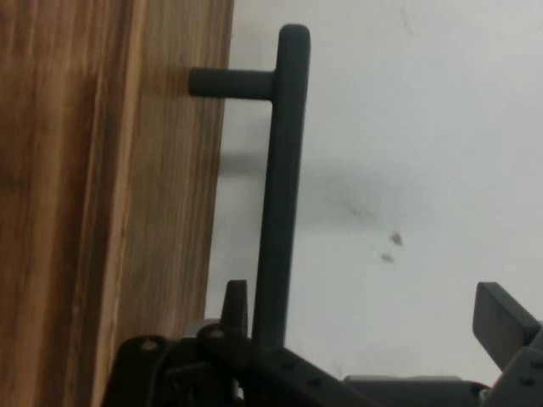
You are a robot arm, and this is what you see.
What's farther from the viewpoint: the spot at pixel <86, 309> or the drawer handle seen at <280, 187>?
the drawer handle seen at <280, 187>
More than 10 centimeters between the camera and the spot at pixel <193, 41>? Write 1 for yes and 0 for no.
1
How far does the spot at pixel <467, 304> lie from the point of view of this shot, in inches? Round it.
11 inches
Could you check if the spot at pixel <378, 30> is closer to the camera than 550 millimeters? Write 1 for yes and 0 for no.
1
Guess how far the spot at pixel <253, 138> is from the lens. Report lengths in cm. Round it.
31 centimeters
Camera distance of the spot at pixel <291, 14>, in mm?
313 millimeters
